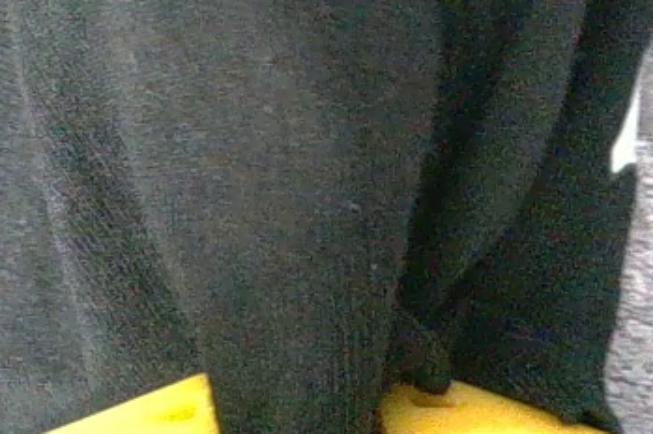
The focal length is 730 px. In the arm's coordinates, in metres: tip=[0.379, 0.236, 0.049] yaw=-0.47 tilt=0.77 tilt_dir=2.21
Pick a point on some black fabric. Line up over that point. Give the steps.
Black fabric: at (148, 100)
Where the gripper would land: (434, 323)
Gap right in the image: about -0.005 m
Gap up in the image: about 0.039 m
Image right, in the arm's axes = (cos(yaw), sin(yaw)) = (cos(-0.47), sin(-0.47)) = (0.892, -0.453)
Image up, in the arm's axes = (-sin(yaw), cos(yaw)) = (0.453, 0.892)
Move = gap right * image right + gap up * image up = -0.005 * (0.892, -0.453) + 0.039 * (0.453, 0.892) = (0.013, 0.037) m
Goal = tip + move = (0.379, 0.236) + (0.013, 0.037) = (0.392, 0.273) m
Distance to move = sqrt(0.013^2 + 0.037^2) = 0.039 m
Lined up before the move (within 0.02 m)? 0.039 >= 0.02, so no
